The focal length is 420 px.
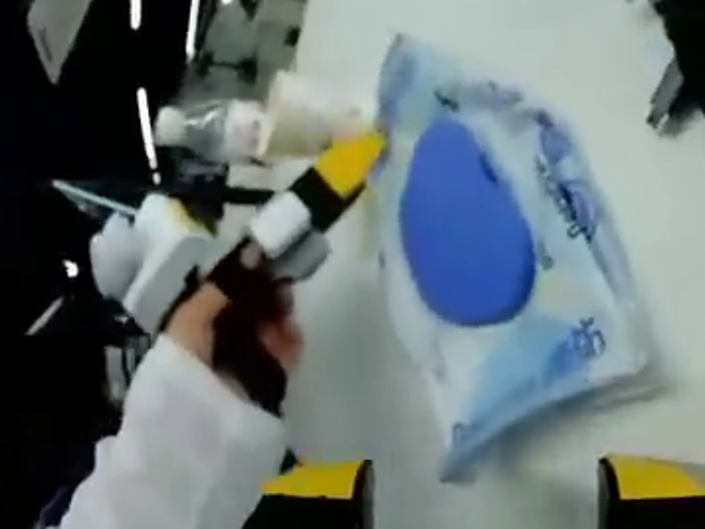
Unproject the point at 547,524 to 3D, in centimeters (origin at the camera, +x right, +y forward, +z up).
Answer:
(7.1, 13.1, -10.6)

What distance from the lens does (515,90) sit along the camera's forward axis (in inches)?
5.88

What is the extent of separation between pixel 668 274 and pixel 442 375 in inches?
4.52

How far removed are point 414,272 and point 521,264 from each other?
0.08 meters

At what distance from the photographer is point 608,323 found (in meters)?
0.10

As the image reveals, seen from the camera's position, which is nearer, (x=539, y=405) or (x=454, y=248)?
(x=539, y=405)

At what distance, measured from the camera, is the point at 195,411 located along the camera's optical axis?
0.20 meters

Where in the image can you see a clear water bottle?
[214,123]

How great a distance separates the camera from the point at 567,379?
11.3 cm

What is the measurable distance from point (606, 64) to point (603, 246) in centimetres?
6.8

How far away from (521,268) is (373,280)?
15.9 cm

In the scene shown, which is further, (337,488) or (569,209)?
(569,209)

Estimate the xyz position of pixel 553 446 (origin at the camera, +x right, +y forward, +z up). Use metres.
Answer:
(0.072, 0.133, -0.070)

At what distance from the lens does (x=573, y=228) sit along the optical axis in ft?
0.40

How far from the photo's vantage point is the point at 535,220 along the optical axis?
139mm

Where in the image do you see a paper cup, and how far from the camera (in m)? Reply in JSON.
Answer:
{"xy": [313, 107], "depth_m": 0.296}

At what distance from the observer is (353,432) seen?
0.33 metres

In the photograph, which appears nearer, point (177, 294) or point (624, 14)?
point (624, 14)

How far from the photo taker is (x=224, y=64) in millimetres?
4123
